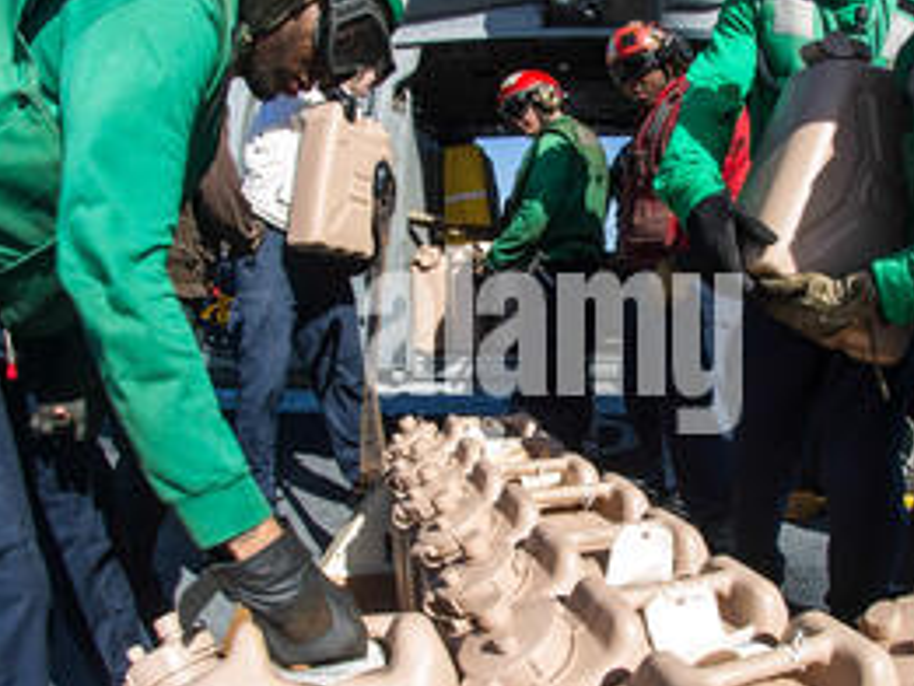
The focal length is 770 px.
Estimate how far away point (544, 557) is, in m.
1.190
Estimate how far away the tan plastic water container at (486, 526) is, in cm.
137.5
